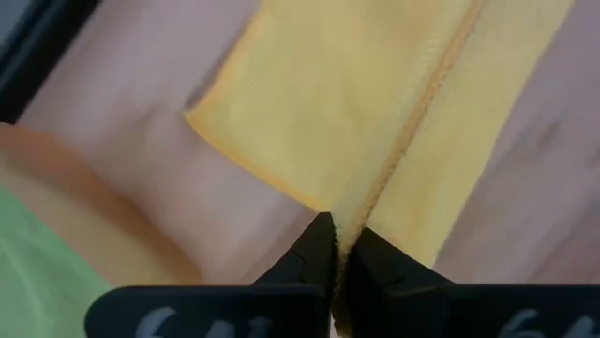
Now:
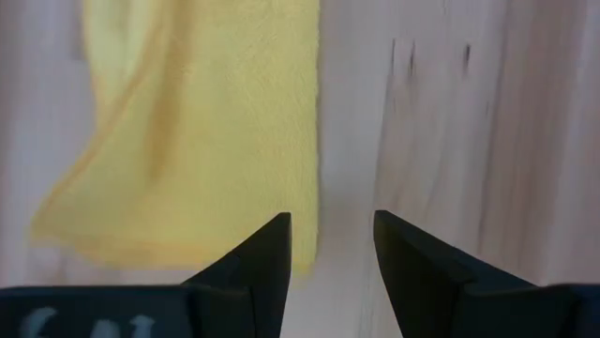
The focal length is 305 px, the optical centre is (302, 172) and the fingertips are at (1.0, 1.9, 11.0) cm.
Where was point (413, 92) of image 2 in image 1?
[539, 153]
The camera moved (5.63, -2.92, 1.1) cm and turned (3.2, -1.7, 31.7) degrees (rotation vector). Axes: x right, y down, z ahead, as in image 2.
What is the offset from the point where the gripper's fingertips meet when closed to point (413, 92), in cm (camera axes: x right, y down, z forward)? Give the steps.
In image 1: (539, 153)
Lens distortion: small
Corrected for the turn = (539, 153) rotated by (-3.2, 1.7, -31.7) degrees = (508, 44)
Disparity in x = 508 - 413 = 95 px
Pixels from centre = 508 - 302 = 206 px
Depth = (focal length · move right - pixels from centre · move ahead) / disparity = (305 · 5.63 - 206 · 1.1) / 95 = (1717.15 - 226.6) / 95 = 1490.55 / 95 = 15.7 cm
Right of the camera = (x - centre x) · depth / focal length = (413 - 302) · 15.7 / 305 = 5.7 cm
Down from the camera = (y - centre y) · depth / focal length = (92 - 172) · 15.7 / 305 = -4.1 cm
From the fingertips = (right, down, depth) - fingertips = (5.7, -4.1, 15.7) - (1.0, 1.9, 11.0) = (4.7, -6.0, 4.7) cm
Would closing now pinch that exact spot? no
